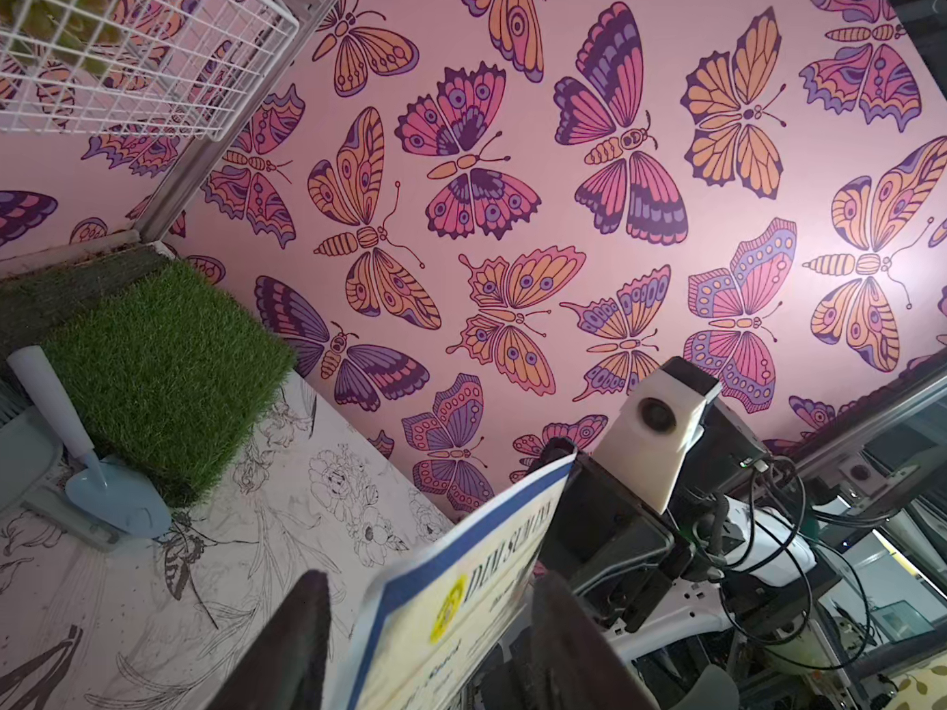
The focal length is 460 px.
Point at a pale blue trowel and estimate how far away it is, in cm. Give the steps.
Pixel: (108, 491)
Endpoints: (17, 377), (148, 537)
Size in pixels = √((148 - 17)² + (537 - 377)²) = 207 px
Real size ≈ 17.6 cm
Distance from the camera = focal length · real size / size in pixels = 460 · 17.6 / 207 = 39.1 cm
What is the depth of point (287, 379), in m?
0.753
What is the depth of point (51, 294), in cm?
50.1
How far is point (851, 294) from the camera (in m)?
0.714
